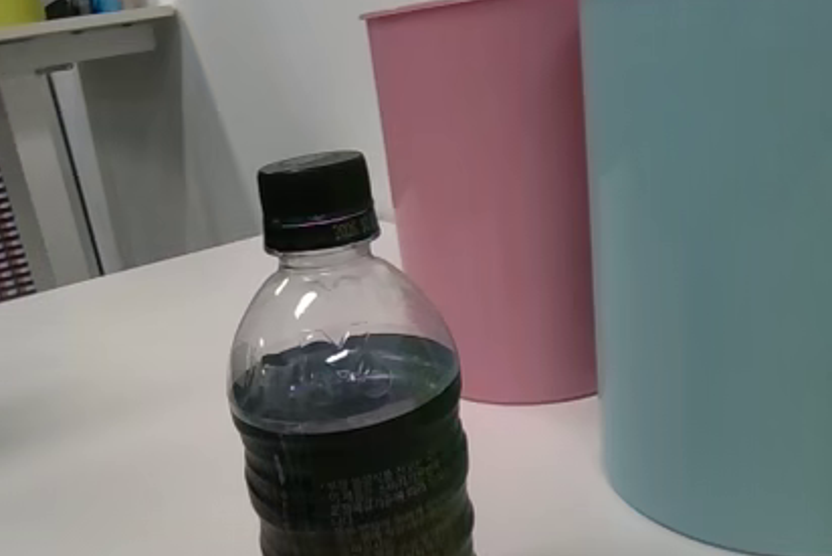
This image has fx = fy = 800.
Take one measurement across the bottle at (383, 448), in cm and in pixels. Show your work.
True span ≈ 6.3 cm
Edge pixels: (247, 468), (463, 437)
Span in pixels = √((463 - 247)² + (468 - 437)²) = 218 px
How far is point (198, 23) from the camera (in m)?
1.385
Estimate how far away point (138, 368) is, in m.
0.609
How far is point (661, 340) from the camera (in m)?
0.307
